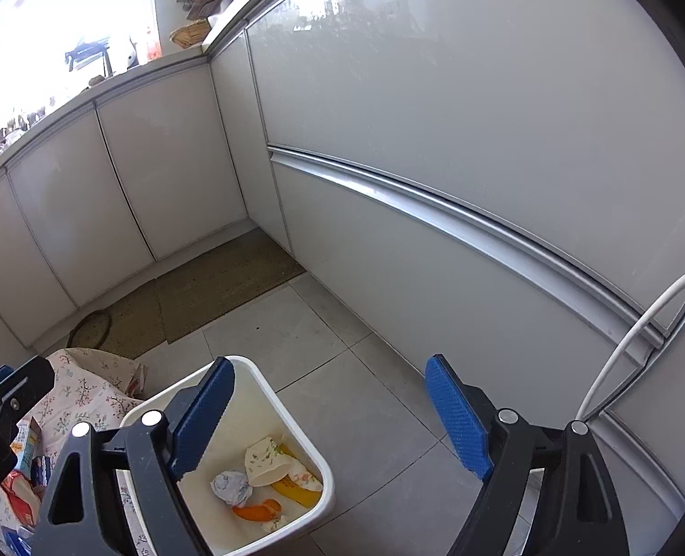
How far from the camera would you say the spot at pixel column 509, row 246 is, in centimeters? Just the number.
22.1
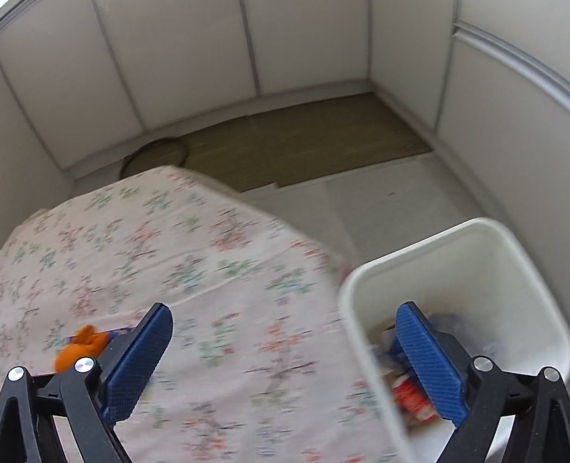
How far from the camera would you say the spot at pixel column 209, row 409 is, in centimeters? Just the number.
19.4
